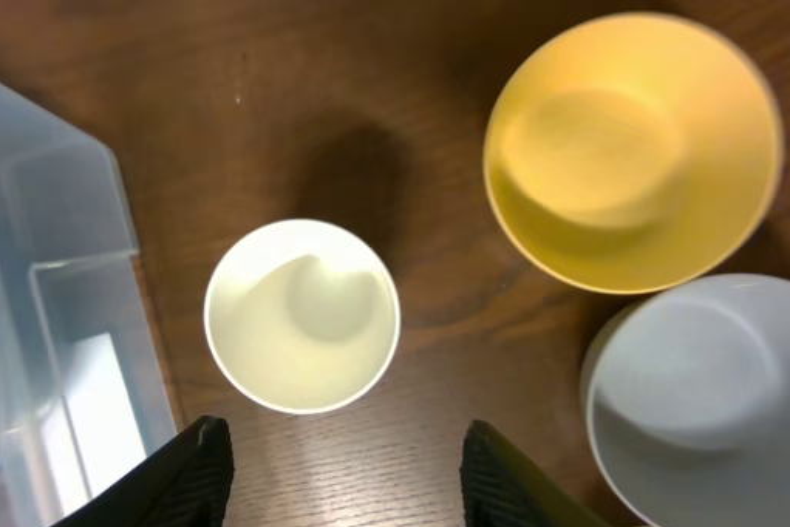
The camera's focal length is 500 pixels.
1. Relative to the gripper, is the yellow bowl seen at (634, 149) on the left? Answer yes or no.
no
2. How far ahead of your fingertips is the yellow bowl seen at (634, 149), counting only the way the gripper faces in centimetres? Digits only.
18.6
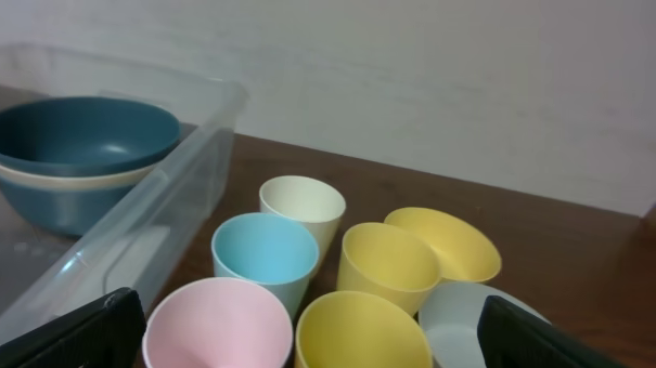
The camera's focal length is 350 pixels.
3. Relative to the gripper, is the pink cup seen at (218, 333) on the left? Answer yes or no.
yes
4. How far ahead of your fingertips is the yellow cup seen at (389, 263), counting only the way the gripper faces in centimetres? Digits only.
18.5
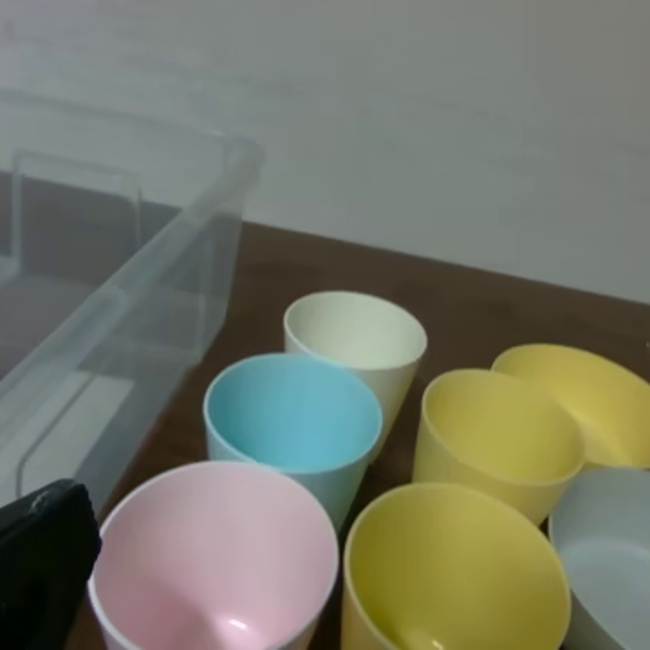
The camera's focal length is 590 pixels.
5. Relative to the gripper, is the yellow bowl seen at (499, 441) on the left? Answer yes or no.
no
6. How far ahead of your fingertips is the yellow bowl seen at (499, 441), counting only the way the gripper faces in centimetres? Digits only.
18.6
